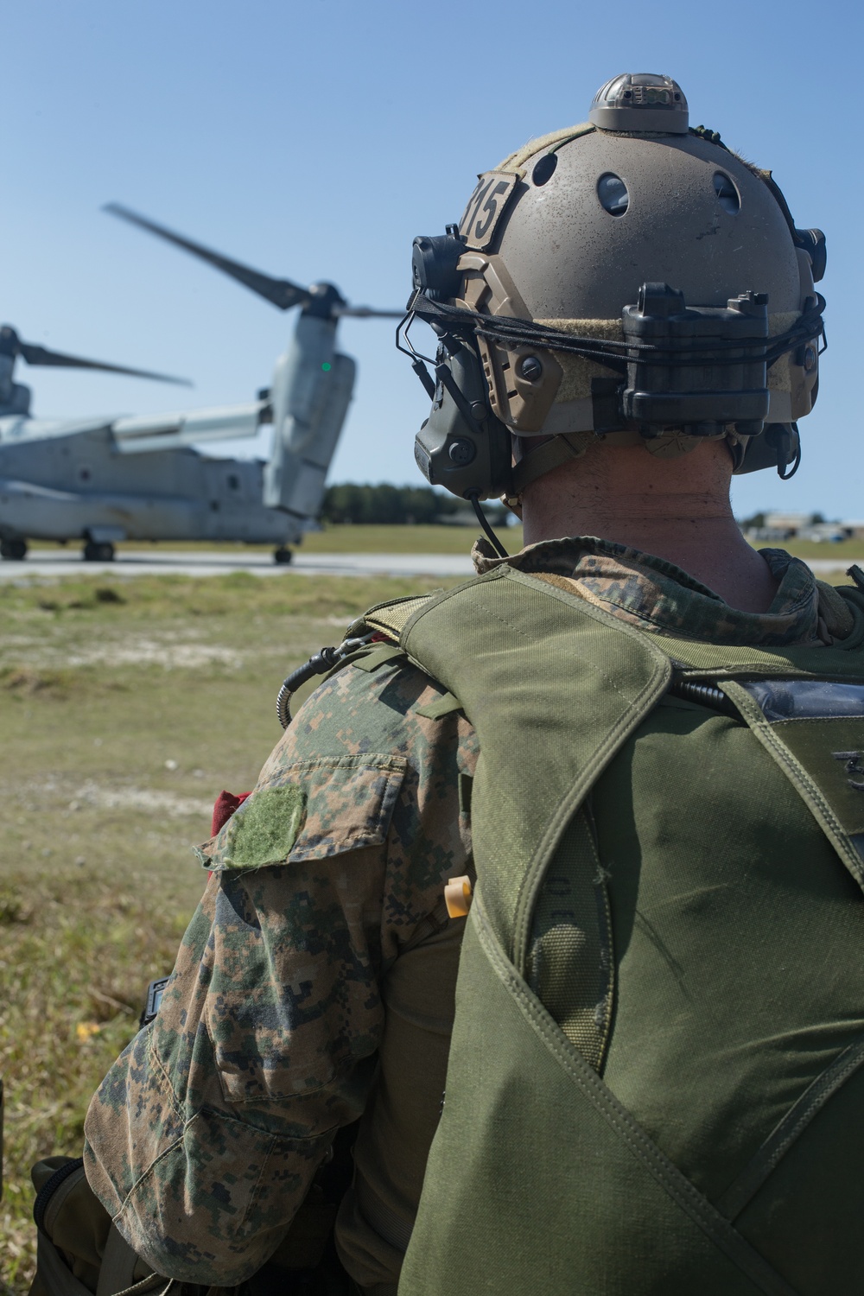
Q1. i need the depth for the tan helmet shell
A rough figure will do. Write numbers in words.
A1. One thousand eighty-seven millimetres

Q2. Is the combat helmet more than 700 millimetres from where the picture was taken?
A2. Yes

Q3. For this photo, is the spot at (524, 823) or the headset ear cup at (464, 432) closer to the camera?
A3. The spot at (524, 823)

